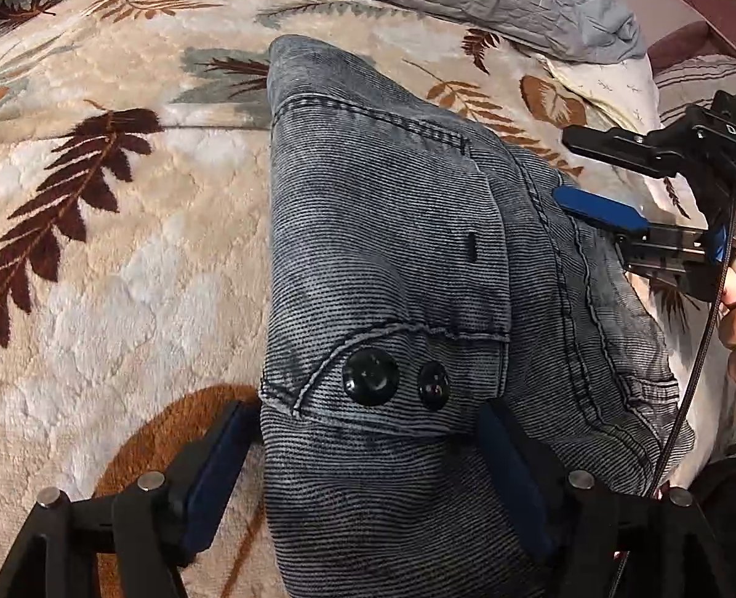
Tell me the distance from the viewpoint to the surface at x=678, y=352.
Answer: 0.231 meters
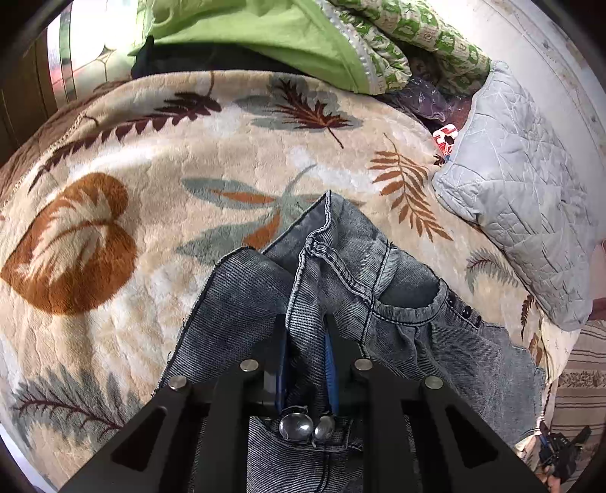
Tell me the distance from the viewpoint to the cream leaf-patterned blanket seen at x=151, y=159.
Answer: 0.148 meters
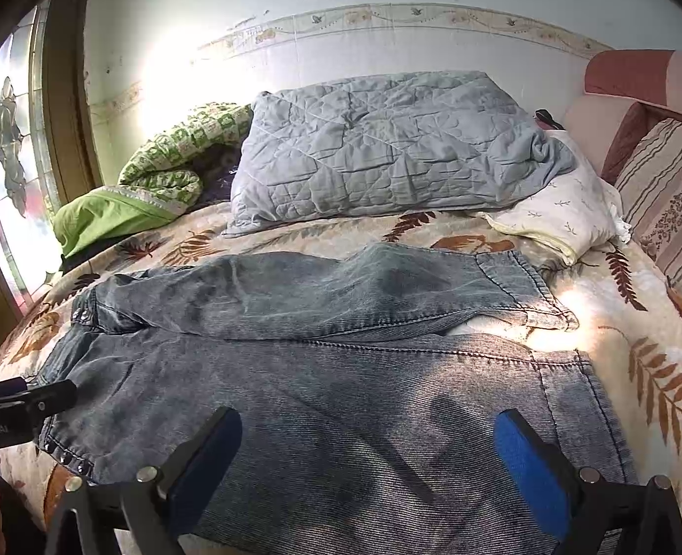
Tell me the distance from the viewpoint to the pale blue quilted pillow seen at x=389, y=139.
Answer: 0.475 meters
